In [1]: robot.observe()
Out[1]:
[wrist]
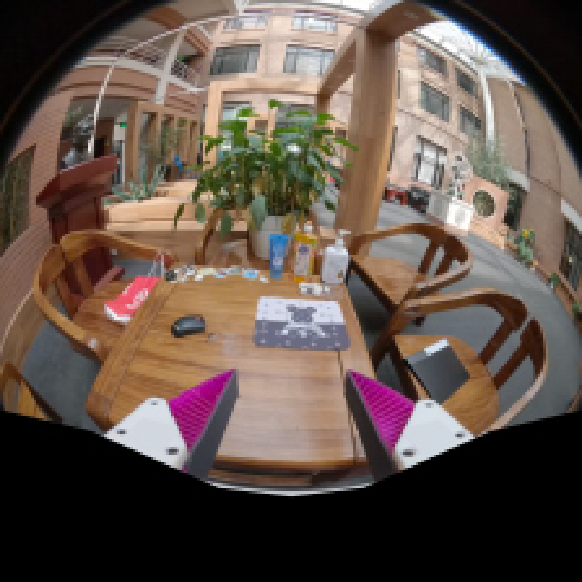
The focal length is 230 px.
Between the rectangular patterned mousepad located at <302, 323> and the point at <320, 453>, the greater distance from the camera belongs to the rectangular patterned mousepad located at <302, 323>.
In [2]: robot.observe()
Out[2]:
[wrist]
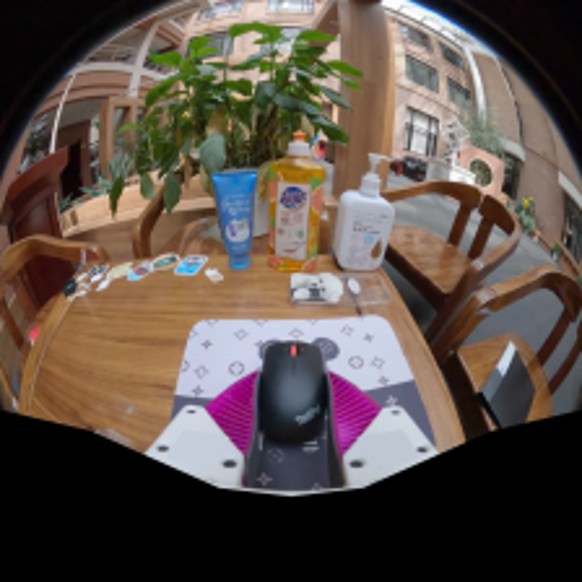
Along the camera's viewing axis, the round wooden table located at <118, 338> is 9 inches out.
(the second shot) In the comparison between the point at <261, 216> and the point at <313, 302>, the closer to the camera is the point at <313, 302>.
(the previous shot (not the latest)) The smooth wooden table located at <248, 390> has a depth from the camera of 17 inches.
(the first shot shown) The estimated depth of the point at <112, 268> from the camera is 60 inches.
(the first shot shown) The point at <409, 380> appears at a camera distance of 27 inches.
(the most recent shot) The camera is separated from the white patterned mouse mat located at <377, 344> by 10 inches.
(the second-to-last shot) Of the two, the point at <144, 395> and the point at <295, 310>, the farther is the point at <295, 310>.
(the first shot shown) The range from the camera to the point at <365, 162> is 59 inches.
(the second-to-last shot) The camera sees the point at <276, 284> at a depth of 31 inches.
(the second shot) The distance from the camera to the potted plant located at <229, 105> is 22 inches.
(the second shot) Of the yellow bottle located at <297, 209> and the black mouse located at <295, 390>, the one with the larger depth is the yellow bottle.
